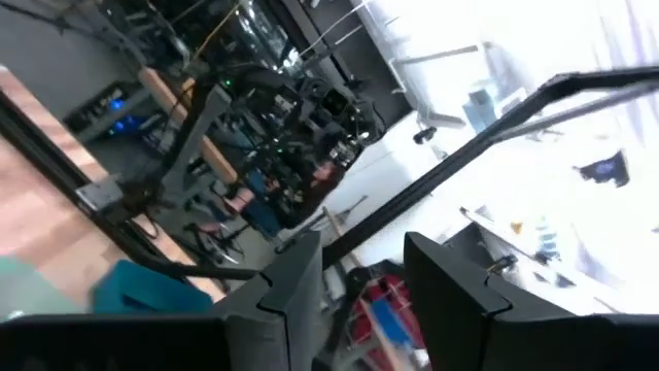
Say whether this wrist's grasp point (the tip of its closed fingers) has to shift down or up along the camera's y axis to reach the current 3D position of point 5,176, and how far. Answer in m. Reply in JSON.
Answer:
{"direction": "up", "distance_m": 0.040}

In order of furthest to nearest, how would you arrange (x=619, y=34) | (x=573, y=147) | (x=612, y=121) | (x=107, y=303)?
(x=573, y=147), (x=612, y=121), (x=619, y=34), (x=107, y=303)

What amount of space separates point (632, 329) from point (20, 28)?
3.720 metres

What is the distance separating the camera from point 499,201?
13.601 ft

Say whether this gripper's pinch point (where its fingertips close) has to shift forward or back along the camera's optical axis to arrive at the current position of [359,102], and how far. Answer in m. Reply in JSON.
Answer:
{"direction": "forward", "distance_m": 0.508}

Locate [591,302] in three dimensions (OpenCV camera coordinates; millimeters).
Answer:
(2777, 1220, 3544)

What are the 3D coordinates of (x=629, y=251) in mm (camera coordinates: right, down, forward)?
(2669, 568, 2969)

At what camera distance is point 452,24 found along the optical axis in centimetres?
331.8

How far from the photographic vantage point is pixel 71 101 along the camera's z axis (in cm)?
256.2

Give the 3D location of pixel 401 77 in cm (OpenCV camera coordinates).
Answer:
(98.2, -159.9, 479.9)

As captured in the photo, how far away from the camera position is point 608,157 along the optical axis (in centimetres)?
268.5

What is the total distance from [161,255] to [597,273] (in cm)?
420.7

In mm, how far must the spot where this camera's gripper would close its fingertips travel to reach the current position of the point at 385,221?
699

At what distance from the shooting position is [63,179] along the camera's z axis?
654 millimetres

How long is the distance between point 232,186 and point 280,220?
0.516 metres

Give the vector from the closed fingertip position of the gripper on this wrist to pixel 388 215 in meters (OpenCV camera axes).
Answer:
(0.123, 0.045, 0.686)

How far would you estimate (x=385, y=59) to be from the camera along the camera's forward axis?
15.558ft

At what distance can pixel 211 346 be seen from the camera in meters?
0.036

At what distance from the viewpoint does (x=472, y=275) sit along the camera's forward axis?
7.4cm

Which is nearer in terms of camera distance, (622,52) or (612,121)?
(622,52)

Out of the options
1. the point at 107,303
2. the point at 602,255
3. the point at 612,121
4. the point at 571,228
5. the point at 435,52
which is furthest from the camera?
the point at 435,52

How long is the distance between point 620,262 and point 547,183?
94.7 centimetres

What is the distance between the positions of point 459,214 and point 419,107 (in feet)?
5.467

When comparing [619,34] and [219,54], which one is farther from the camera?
[219,54]

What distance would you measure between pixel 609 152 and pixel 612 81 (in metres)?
2.506

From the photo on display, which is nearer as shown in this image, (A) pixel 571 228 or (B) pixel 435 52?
(A) pixel 571 228

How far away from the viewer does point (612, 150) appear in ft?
8.633
